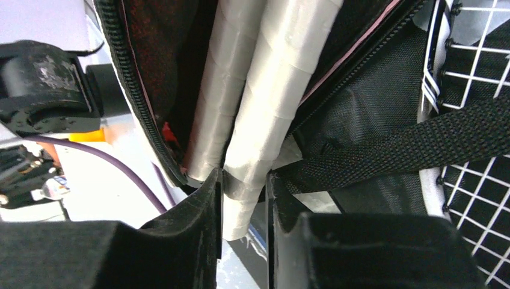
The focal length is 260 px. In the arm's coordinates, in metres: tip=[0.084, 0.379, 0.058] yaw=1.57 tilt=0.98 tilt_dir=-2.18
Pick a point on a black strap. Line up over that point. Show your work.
Black strap: pixel (391, 150)
Spot straight below the gripper: (289, 160)
Gap right in the picture ≈ 0.066 m
Gap up in the picture ≈ 0.031 m
Picture right, in the arm's axes = (cos(yaw), sin(yaw)) = (cos(1.57), sin(1.57)) = (0.001, 1.000)
Picture up, in the arm's axes = (-sin(yaw), cos(yaw)) = (-1.000, 0.001)
Move = gap right · picture right + gap up · picture up = 0.066 · (0.001, 1.000) + 0.031 · (-1.000, 0.001) = (-0.031, 0.066) m
Target = tip + move = (0.084, 0.379) + (-0.031, 0.066) = (0.053, 0.445) m
Length of the move = √((-0.031)² + 0.066²) = 0.073 m
Lined up before moving (within 0.02 m)? 0.073 ≥ 0.02, so no
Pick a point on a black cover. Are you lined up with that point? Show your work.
Black cover: pixel (373, 90)
Spot straight below the gripper: (289, 160)
Gap right in the picture ≈ 0.051 m
Gap up in the picture ≈ 0.052 m
Picture right, in the arm's axes = (cos(yaw), sin(yaw)) = (cos(1.57), sin(1.57)) = (0.001, 1.000)
Picture up, in the arm's axes = (-sin(yaw), cos(yaw)) = (-1.000, 0.001)
Move = gap right · picture right + gap up · picture up = 0.051 · (0.001, 1.000) + 0.052 · (-1.000, 0.001) = (-0.052, 0.051) m
Target = tip + move = (0.084, 0.379) + (-0.052, 0.051) = (0.032, 0.430) m
Length of the move = √((-0.052)² + 0.051²) = 0.073 m
Lined up (within 0.02 m)? 0.073 ≥ 0.02, so no
